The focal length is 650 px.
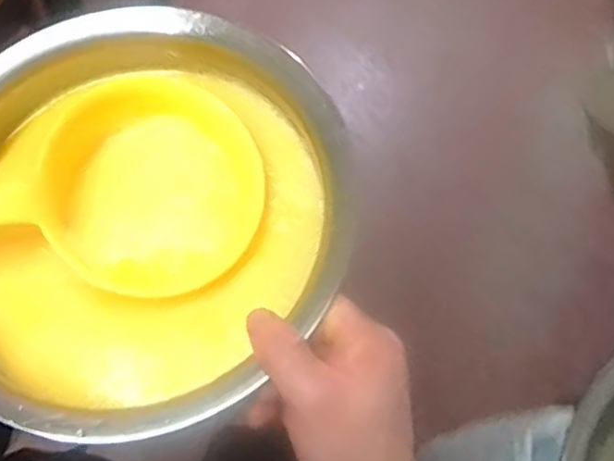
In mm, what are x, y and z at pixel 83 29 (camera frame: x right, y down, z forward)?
(-165, -149, 454)

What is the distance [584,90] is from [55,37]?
5.378 ft

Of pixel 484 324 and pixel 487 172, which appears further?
pixel 487 172

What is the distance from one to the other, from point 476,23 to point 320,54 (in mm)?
471

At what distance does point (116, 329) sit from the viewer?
0.42 metres

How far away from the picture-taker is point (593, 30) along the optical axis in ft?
6.18

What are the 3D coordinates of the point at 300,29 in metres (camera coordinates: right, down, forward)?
(-0.022, -0.569, 1.817)

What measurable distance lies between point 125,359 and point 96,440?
0.09 metres

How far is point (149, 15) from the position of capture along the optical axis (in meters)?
0.45

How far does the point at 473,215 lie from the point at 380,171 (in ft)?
0.82

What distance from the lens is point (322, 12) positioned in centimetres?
186.9

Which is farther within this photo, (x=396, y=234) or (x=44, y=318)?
(x=396, y=234)

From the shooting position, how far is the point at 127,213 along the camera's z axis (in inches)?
17.54

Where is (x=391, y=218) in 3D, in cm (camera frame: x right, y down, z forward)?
(20.0, -3.2, 165.4)

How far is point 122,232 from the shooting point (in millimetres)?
442

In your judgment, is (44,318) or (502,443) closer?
(44,318)

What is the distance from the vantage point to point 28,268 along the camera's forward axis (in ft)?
1.36

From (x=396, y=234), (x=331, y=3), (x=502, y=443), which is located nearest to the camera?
(x=502, y=443)

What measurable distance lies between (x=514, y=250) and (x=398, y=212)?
0.915ft

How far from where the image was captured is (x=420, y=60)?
184.9 centimetres

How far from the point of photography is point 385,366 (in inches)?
13.68

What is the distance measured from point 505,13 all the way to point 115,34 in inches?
66.17

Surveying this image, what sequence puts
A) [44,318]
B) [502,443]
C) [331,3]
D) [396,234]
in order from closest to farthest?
[44,318]
[502,443]
[396,234]
[331,3]
